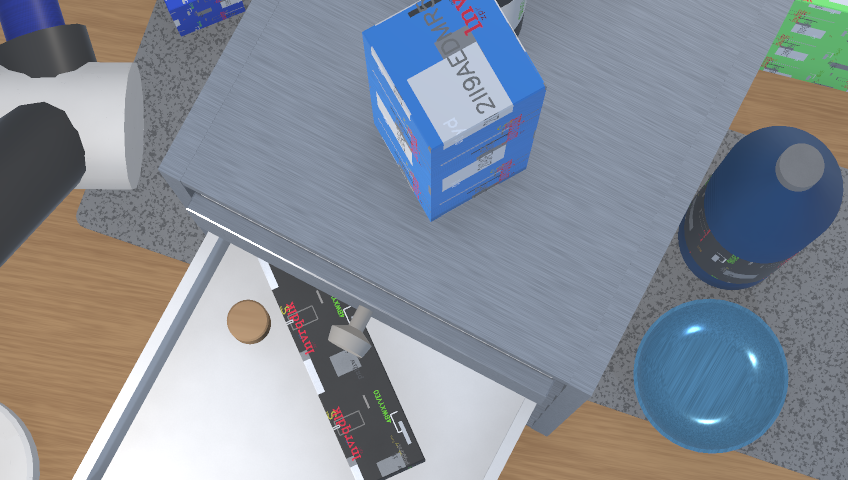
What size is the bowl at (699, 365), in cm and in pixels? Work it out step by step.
True size ≈ 12.3 cm
Endpoints: (655, 321), (765, 430)
Apparent size = √((765 - 655)² + (430 - 321)²) = 155 px
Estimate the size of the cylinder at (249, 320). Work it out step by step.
True size ≈ 2.9 cm
Endpoints: (249, 300), (249, 343)
Apparent size = 343 - 300 = 43 px
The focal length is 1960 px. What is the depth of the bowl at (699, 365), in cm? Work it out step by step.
Depth = focal length · true size / apparent size = 1960 · 12.3 / 155 = 155.5 cm
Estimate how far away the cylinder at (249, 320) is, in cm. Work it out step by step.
Depth = focal length · true size / apparent size = 1960 · 2.9 / 43 = 132.2 cm
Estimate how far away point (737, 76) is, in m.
1.182
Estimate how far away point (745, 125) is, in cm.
163.2
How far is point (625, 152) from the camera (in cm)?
117.6
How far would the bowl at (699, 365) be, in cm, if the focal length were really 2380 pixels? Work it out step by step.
Depth = focal length · true size / apparent size = 2380 · 12.3 / 155 = 188.9 cm
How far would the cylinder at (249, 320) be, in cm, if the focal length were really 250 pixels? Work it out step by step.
Depth = focal length · true size / apparent size = 250 · 2.9 / 43 = 16.9 cm
